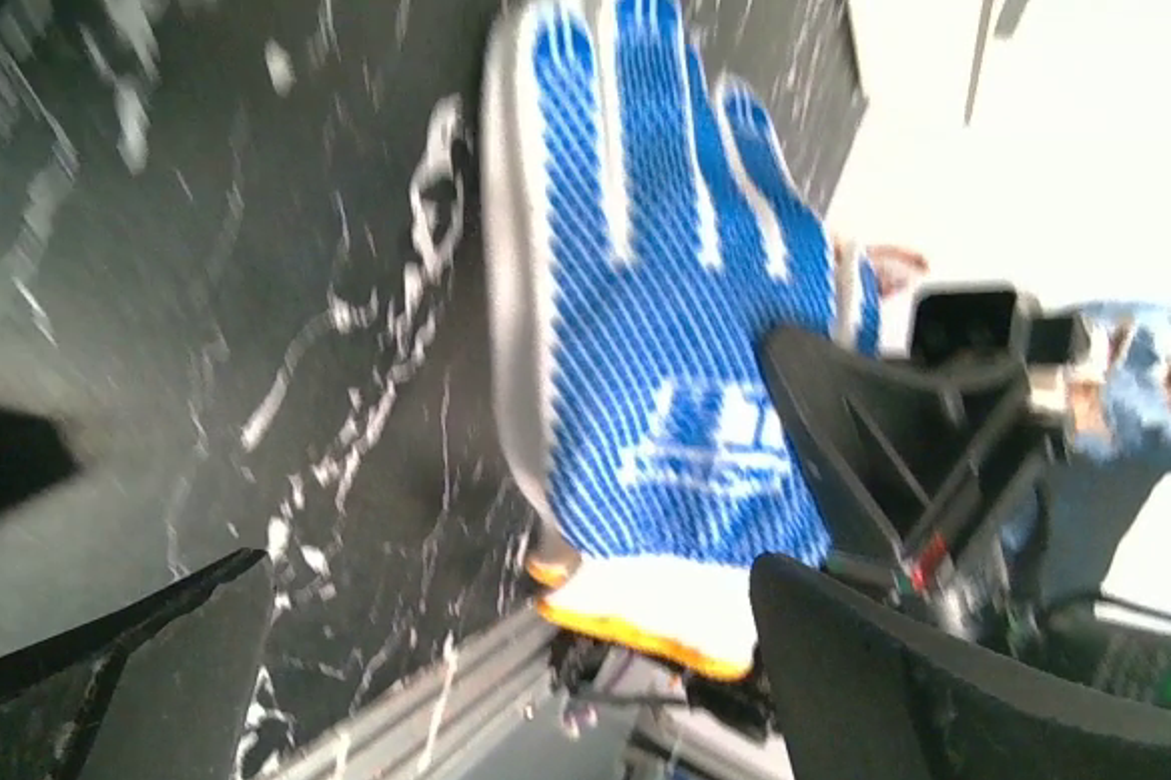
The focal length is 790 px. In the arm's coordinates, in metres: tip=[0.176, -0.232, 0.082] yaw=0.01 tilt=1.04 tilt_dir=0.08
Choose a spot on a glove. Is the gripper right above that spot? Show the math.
Glove: at (672, 379)
Where the gripper would land: (234, 434)
Gap right in the image ≈ 0.088 m
Gap up in the image ≈ -0.018 m, after correcting for the viewing angle (in raw pixels, the point is above the landing spot)
Image right, in the arm's axes = (cos(yaw), sin(yaw)) = (cos(0.01), sin(0.01)) = (1.000, 0.010)
Image up, in the arm's axes = (-sin(yaw), cos(yaw)) = (-0.010, 1.000)
Move = gap right · image right + gap up · image up = 0.088 · (1.000, 0.010) + (-0.018) · (-0.010, 1.000) = (0.088, -0.017) m
Target = tip + move = (0.176, -0.232) + (0.088, -0.017) = (0.264, -0.249) m
Length of the move = √(0.088² + (-0.017)²) = 0.090 m
Lined up (within 0.02 m)? 0.090 ≥ 0.02, so no
